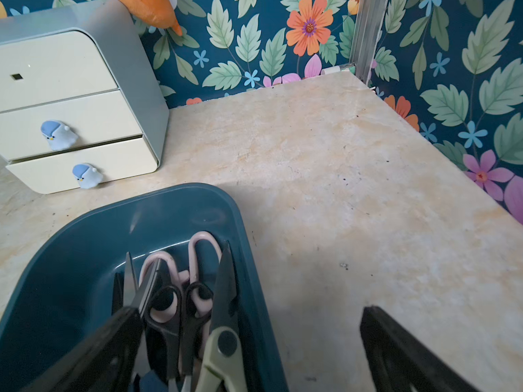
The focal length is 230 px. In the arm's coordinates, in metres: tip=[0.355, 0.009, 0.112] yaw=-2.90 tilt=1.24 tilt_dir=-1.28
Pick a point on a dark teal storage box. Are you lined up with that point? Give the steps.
Dark teal storage box: at (59, 303)
Where the gripper would land if lowered vertically: (256, 344)
Offset right in the picture ≈ -0.157 m
Offset up in the picture ≈ 0.033 m
Picture right, in the arm's axes = (cos(yaw), sin(yaw)) = (cos(-2.90), sin(-2.90)) = (-0.971, -0.239)
Picture up, in the arm's axes = (-sin(yaw), cos(yaw)) = (0.239, -0.971)
Move = offset right × picture right + offset up × picture up = -0.157 × (-0.971, -0.239) + 0.033 × (0.239, -0.971) = (0.160, 0.005) m
Goal = tip + move = (0.355, 0.009) + (0.160, 0.005) = (0.515, 0.014) m
Length of the move = √(0.160² + 0.005²) = 0.160 m
Lined up (within 0.02 m)? 0.160 ≥ 0.02, so no
